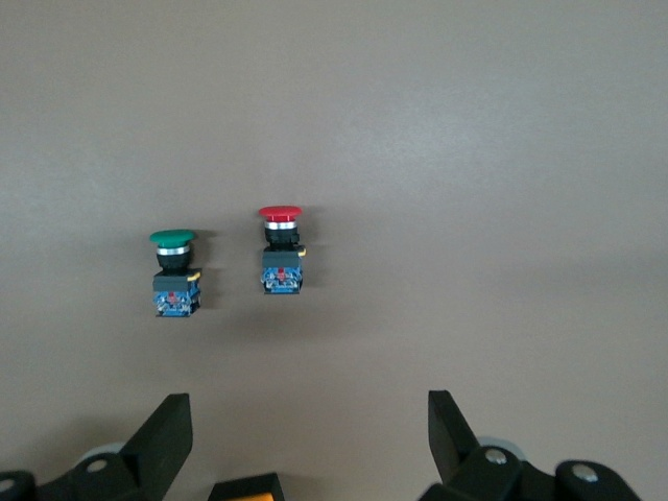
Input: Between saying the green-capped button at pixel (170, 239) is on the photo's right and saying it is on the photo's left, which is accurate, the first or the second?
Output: the second
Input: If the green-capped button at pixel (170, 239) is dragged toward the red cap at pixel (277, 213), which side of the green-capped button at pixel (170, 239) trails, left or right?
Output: left
